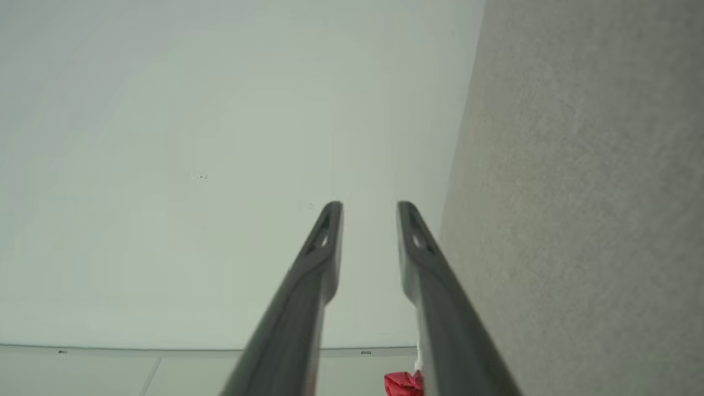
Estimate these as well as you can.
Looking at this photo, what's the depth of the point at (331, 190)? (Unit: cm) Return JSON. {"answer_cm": 72.2}
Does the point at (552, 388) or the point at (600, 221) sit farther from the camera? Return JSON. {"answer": "point at (552, 388)"}
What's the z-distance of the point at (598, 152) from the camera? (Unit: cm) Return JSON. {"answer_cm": 14.6}
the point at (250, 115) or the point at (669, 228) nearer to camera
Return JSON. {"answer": "point at (669, 228)"}
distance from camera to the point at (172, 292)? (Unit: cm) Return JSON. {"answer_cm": 92.8}
